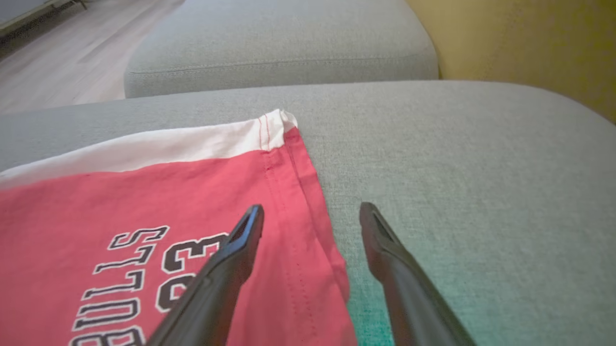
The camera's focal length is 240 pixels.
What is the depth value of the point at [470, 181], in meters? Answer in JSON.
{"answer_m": 0.151}
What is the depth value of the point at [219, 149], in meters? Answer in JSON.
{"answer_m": 0.160}
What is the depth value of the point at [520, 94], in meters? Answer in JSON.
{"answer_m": 0.234}
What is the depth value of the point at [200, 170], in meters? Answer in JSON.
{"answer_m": 0.150}
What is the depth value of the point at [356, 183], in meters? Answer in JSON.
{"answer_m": 0.151}
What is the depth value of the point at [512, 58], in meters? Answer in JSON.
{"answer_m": 0.312}
